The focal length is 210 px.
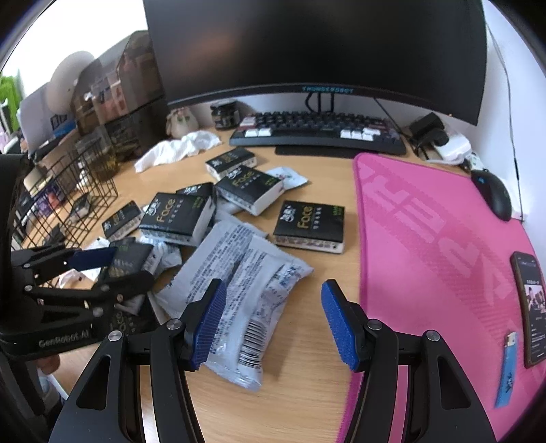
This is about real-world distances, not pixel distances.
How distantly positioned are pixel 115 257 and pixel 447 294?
1.020 ft

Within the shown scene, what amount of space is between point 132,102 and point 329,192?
1.453ft

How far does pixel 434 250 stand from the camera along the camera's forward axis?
0.554 ft

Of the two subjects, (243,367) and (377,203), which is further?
(377,203)

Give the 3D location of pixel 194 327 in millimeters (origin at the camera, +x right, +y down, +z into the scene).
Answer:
(-31, 39, 74)

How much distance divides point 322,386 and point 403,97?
1.184ft

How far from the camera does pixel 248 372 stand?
110 mm

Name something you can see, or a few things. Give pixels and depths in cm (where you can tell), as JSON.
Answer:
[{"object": "keyboard", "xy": [317, 133], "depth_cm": 32.0}, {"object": "mouse", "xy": [495, 194]}, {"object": "pink mat", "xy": [427, 239], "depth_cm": 17.9}, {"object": "crumpled white cloth", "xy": [177, 150], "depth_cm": 35.3}, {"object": "monitor", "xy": [307, 44]}]

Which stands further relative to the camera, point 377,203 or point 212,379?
point 377,203

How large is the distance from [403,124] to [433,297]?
0.40m

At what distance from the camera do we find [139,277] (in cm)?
14.0

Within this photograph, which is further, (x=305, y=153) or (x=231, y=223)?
(x=305, y=153)

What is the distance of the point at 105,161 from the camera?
1.152 ft

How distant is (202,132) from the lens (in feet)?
1.27

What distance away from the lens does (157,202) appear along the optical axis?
0.19m

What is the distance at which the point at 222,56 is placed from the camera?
22.8 centimetres

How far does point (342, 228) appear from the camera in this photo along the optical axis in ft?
0.59

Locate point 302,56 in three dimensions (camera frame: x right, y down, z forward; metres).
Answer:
(0.042, -0.240, 0.216)
